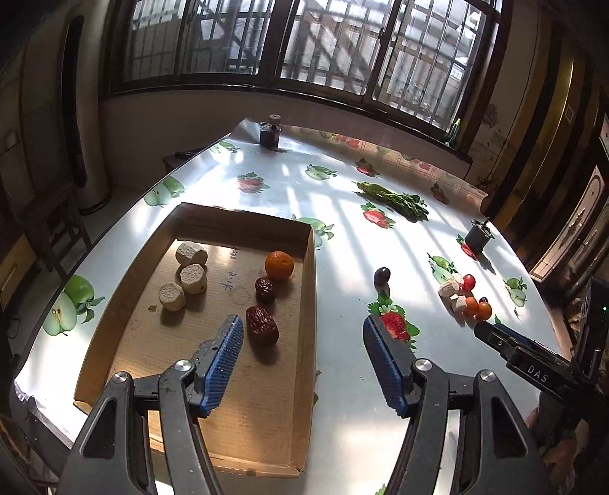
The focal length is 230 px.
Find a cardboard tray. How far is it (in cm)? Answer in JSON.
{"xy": [259, 432], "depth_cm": 15.9}
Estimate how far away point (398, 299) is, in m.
0.31
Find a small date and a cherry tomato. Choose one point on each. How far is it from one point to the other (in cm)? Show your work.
Small date: at (263, 329), depth ~ 21.1 cm
Cherry tomato: at (468, 279), depth ~ 34.6 cm
Difference across the image ~ 33.8 cm
Depth difference = 34.6 - 21.1 = 13.5 cm
Straight-line distance = sqrt(difference across the image**2 + depth difference**2) = sqrt(33.8**2 + 13.5**2) = 36.4 cm
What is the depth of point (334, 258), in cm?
34.1
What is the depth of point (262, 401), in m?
0.18
